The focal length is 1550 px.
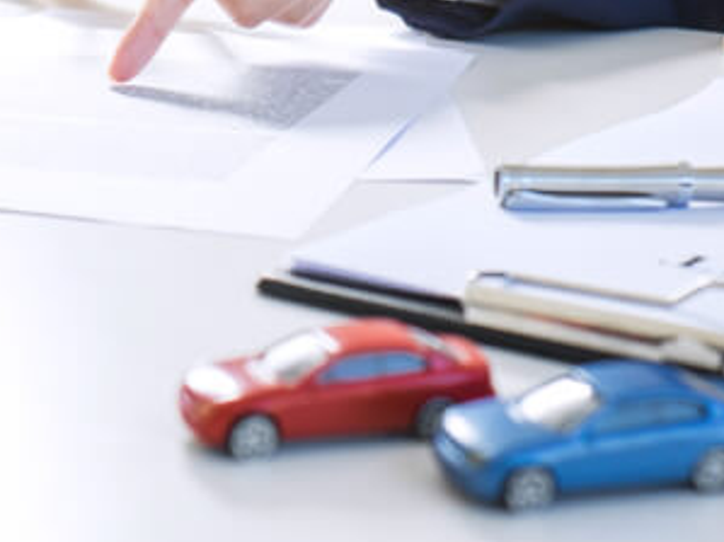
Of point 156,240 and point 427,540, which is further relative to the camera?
point 156,240

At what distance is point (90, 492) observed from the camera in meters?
0.38

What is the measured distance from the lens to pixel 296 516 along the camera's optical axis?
37 centimetres

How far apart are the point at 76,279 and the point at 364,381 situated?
163 millimetres

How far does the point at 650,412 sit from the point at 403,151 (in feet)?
1.12

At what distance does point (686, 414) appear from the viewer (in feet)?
1.24

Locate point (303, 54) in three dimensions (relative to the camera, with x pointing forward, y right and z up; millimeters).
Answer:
(915, -35, 129)

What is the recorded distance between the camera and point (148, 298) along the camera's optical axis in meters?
0.51

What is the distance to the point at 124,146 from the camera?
27.1 inches

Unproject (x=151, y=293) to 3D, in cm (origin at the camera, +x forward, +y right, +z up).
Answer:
(51, -7, -1)

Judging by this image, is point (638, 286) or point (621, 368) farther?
point (638, 286)

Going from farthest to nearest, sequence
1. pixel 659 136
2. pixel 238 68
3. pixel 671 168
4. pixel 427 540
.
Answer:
pixel 238 68 > pixel 659 136 > pixel 671 168 > pixel 427 540

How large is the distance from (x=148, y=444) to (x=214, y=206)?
21 centimetres

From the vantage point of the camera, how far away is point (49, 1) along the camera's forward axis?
106cm

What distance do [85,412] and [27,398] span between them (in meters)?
0.02

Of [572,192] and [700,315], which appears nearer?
[700,315]

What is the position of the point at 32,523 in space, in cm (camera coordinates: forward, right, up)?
(36, -8, -6)

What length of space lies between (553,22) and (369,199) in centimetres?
43

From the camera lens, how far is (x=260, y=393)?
1.27 ft

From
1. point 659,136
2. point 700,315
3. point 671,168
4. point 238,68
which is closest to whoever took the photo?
point 700,315

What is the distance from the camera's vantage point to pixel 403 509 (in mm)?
374

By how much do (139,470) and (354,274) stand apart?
129 millimetres

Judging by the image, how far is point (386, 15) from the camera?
108 centimetres
